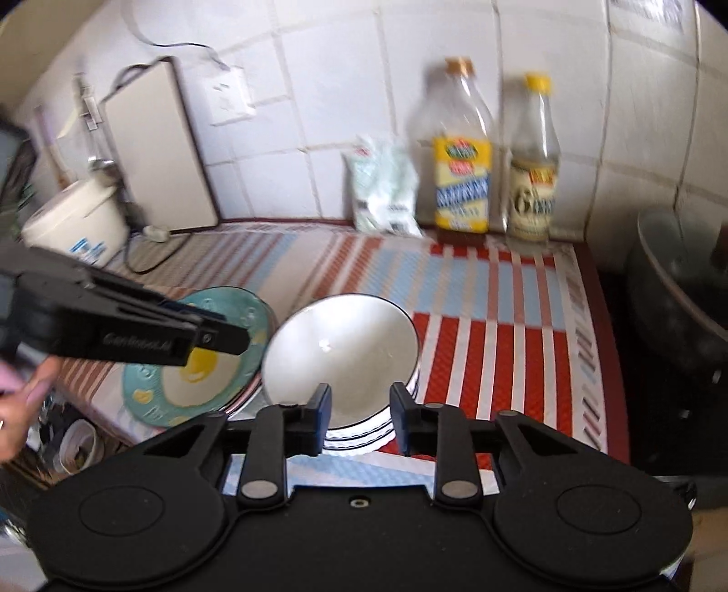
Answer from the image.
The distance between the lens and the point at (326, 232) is 546 mm.
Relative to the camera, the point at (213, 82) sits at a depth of 426 mm.
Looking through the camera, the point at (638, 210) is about 368 mm away.
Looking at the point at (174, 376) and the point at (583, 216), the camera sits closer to the point at (174, 376).
